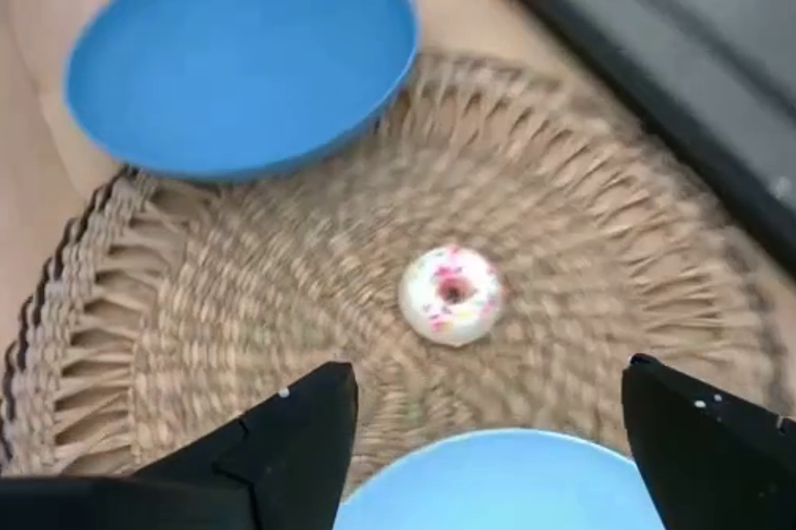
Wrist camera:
> From the tips of the fingers, how far forward along the approach axis is the tiny pink-white donut seen at (452,295)?
Close to 127 millimeters.
> Lateral offset, tool tip to the tiny pink-white donut seen at (452,295)?
Roughly 5 millimeters left for the tiny pink-white donut seen at (452,295).
